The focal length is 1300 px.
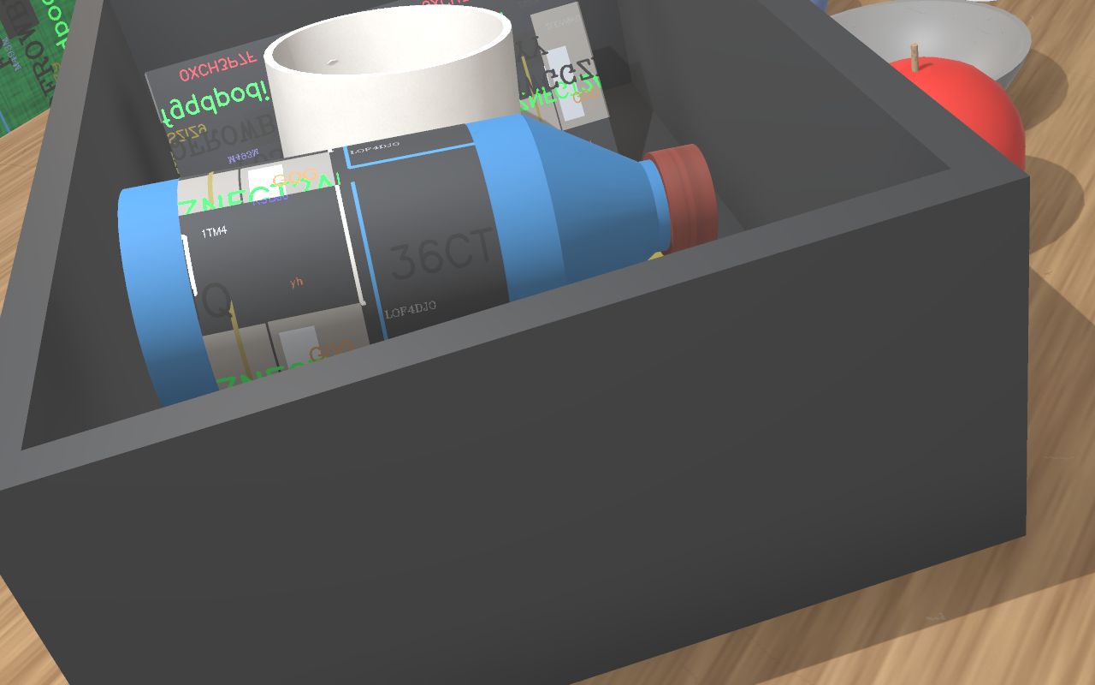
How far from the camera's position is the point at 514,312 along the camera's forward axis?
30.8 centimetres

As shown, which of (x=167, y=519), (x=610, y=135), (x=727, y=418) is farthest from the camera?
(x=610, y=135)

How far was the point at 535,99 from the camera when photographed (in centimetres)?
56.7

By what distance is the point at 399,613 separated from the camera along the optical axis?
339 mm

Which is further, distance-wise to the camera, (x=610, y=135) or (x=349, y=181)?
(x=610, y=135)

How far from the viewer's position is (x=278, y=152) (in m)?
0.557

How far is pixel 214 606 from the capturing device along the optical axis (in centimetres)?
32.4

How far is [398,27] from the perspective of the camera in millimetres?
513

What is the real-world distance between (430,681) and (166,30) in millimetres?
378

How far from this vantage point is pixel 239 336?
324mm

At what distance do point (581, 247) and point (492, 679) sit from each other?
4.83 inches

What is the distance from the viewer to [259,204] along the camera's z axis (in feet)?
1.074

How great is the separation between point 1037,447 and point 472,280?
0.195m

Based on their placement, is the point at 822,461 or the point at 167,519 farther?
the point at 822,461

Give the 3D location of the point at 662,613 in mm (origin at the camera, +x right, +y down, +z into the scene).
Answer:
(32, 75, 361)

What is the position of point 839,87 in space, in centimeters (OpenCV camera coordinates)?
(8.5, -7.4, 37.9)

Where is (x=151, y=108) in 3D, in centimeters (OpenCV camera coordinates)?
(-18.9, -11.2, 62.0)

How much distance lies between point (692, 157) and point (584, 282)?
0.216 feet

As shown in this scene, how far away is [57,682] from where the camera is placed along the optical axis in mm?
411

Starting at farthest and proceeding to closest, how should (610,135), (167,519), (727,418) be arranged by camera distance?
(610,135), (727,418), (167,519)

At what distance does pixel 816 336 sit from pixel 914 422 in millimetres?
45

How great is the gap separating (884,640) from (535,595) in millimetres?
98
